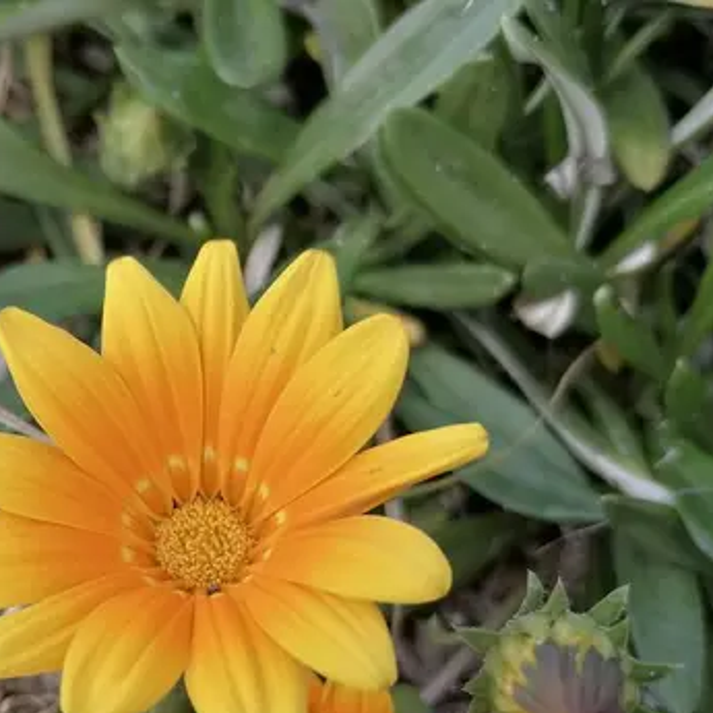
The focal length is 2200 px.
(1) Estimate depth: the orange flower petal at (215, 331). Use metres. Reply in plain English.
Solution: The distance from the camera to the orange flower petal at (215, 331) is 0.305 m.
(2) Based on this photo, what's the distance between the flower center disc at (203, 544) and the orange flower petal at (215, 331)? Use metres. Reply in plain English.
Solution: The flower center disc at (203, 544) and the orange flower petal at (215, 331) sit about 0.033 m from each other.
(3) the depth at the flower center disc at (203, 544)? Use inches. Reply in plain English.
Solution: Seen from the camera, the flower center disc at (203, 544) lies at a depth of 12.6 in.
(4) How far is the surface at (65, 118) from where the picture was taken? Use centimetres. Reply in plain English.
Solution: The surface at (65, 118) lies at roughly 39.7 cm from the camera.
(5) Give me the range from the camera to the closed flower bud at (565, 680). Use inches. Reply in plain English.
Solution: The closed flower bud at (565, 680) lies at roughly 11.3 in from the camera.
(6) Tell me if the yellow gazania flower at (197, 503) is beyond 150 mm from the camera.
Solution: yep
